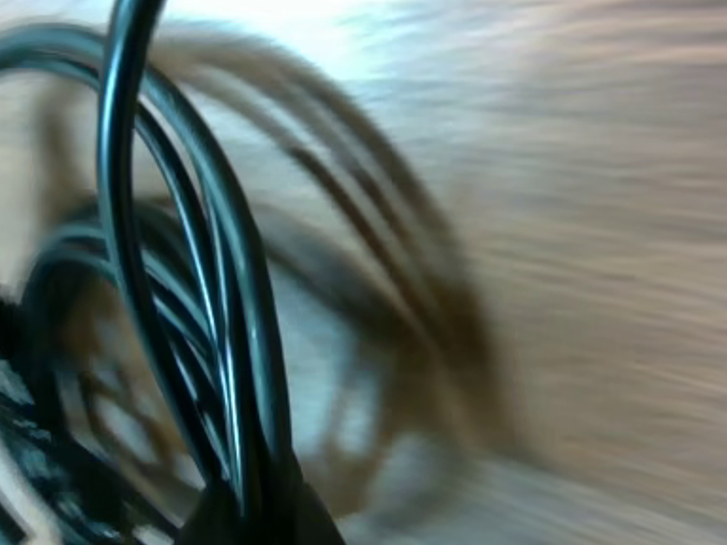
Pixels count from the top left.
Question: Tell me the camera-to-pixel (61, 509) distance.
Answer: ~14.3 centimeters.

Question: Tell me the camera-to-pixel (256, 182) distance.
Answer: ~10.4 centimeters.

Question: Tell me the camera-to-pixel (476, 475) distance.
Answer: ~10.2 centimeters.

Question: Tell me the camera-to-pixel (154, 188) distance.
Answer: ~11.2 centimeters.

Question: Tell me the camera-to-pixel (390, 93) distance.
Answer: ~8.9 centimeters.

